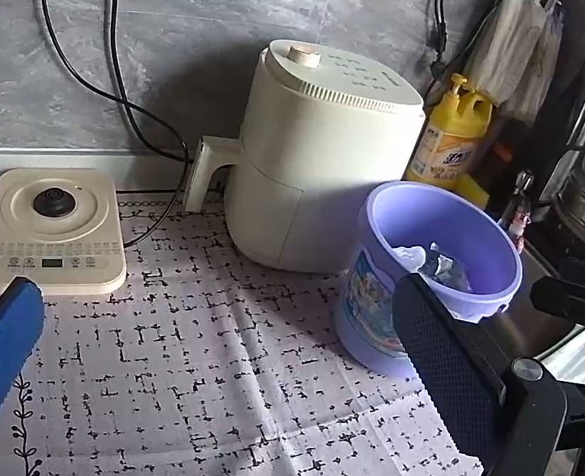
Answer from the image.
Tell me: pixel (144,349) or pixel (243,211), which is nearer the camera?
The nearer one is pixel (144,349).
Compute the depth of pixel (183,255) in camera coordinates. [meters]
Approximately 0.561 metres.
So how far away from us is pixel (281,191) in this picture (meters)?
The depth is 0.506 metres.
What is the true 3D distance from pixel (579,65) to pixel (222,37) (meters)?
roughly 0.754 metres
